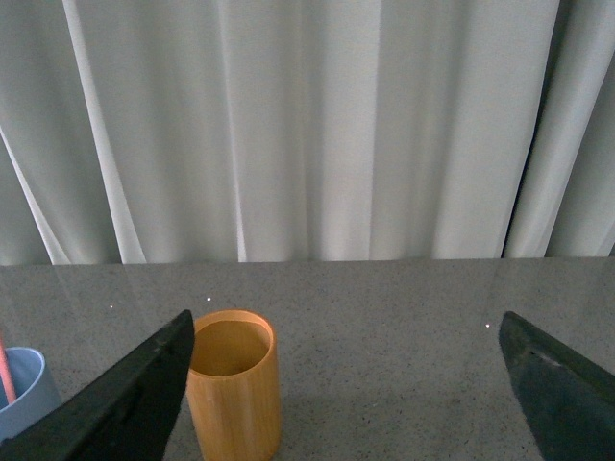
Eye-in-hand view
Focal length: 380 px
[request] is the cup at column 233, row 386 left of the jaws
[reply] yep
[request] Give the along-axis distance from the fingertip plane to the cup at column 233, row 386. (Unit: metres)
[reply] 0.114 metres
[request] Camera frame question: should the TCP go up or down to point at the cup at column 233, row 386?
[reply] down
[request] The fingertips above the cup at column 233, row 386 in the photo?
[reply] yep
